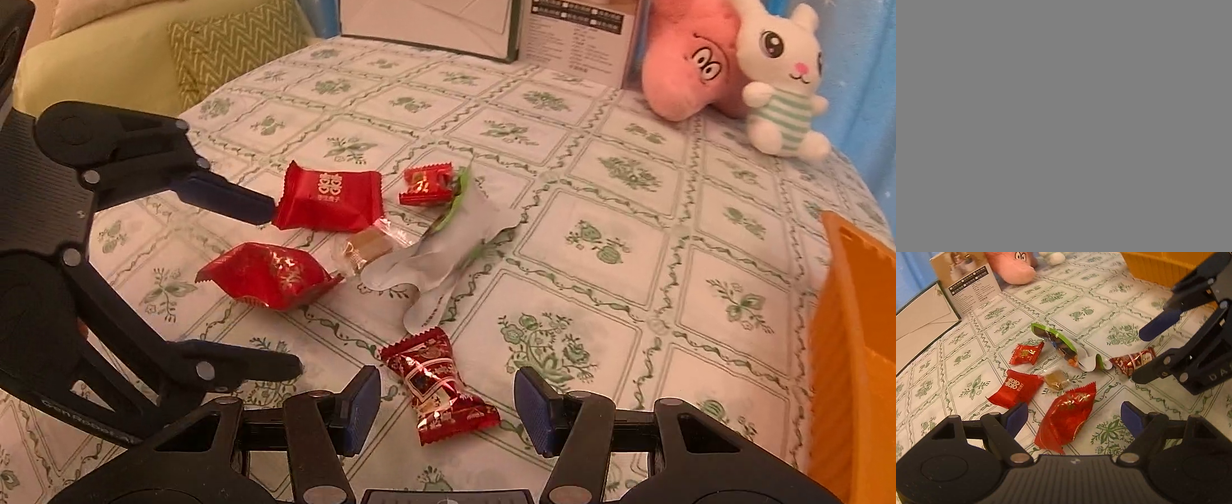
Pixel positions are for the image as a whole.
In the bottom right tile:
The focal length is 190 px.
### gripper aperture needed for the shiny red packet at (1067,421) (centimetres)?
That'd be about 3.1 cm.

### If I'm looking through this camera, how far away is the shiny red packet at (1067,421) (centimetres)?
Around 14.5 cm.

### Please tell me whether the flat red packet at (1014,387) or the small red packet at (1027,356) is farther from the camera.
Looks like the small red packet.

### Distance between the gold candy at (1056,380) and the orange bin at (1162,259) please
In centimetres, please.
roughly 24.8 cm

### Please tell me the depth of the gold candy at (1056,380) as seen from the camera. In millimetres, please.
Close to 198 mm.

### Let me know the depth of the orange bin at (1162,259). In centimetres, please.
Approximately 24.6 cm.

